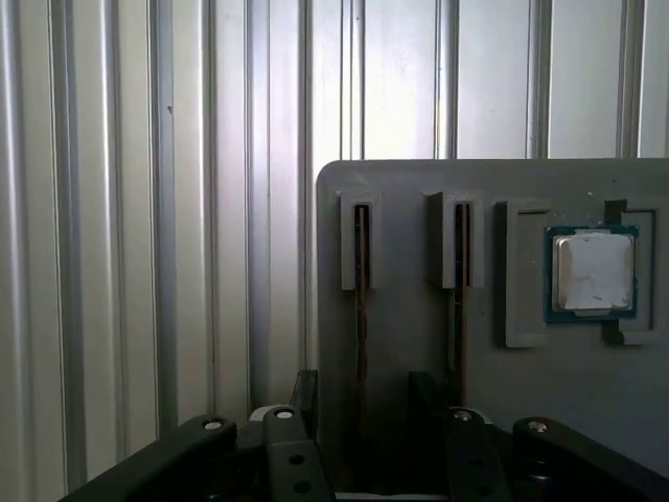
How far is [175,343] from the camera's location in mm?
176

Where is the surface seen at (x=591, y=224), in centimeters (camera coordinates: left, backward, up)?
(-10.2, -16.3, 1.3)

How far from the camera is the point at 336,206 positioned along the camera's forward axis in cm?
16.1

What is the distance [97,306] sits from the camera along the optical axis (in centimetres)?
17.5

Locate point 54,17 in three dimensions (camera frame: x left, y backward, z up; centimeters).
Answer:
(11.6, -16.9, 9.8)

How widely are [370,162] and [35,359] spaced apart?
165 millimetres

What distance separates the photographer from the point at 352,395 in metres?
0.17

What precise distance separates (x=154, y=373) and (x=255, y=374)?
1.73 inches

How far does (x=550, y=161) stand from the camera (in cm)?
16.7

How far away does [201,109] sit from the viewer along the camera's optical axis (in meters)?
0.17

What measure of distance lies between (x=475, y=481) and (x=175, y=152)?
0.16 meters

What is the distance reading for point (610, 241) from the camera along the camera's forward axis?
15.7 centimetres

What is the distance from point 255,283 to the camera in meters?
0.17

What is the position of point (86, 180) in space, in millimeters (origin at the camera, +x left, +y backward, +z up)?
(105, -172, 32)

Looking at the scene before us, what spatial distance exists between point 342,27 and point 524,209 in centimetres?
10.5

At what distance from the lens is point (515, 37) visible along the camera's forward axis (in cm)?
17.1

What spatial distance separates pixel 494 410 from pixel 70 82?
22.4 centimetres

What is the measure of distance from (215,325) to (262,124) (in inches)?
3.43
